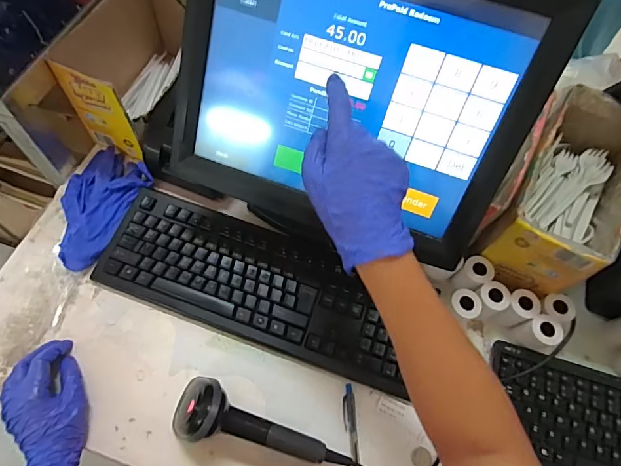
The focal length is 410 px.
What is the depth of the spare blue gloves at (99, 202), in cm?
58.8
